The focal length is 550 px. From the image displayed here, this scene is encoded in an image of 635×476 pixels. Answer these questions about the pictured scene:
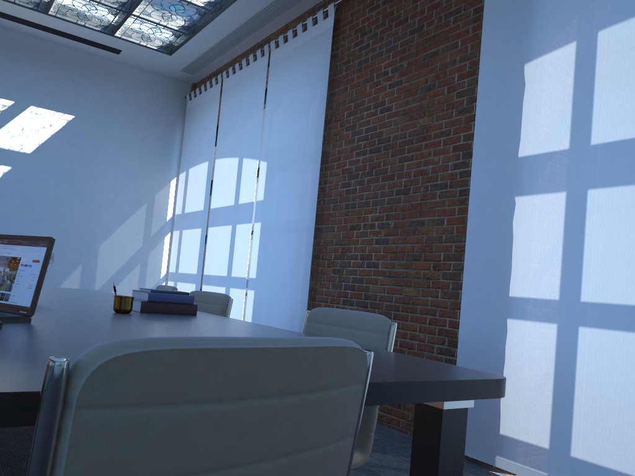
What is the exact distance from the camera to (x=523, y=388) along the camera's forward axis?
323 cm

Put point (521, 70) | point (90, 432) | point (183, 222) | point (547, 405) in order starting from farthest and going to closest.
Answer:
point (183, 222) → point (521, 70) → point (547, 405) → point (90, 432)

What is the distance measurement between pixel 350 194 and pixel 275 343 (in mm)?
4230

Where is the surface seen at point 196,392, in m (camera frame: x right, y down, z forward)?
(-0.15, 0.16, 0.67)

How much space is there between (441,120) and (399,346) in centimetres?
173

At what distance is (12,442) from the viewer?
3.06 m

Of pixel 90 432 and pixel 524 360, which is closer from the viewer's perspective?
pixel 90 432

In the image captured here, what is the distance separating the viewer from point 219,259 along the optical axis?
6.83 m

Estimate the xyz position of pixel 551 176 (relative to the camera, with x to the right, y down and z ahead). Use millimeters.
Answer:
(1374, -487, 3225)

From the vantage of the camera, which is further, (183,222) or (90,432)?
(183,222)

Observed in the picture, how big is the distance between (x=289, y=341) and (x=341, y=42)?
502 centimetres

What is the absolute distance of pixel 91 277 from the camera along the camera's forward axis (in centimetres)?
771

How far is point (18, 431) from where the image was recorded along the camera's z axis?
3.26m

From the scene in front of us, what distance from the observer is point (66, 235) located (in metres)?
7.52

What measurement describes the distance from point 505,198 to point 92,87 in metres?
6.39

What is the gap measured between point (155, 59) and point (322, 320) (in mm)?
6479

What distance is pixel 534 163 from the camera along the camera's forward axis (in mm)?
3330

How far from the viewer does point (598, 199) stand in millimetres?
2980

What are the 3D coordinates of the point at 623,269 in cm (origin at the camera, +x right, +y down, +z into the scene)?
(158, 5, 283)

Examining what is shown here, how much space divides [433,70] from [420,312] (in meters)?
1.86

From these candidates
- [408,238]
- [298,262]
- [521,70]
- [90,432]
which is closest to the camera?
[90,432]

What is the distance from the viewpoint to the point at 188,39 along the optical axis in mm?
6952

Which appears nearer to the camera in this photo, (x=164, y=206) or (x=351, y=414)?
(x=351, y=414)
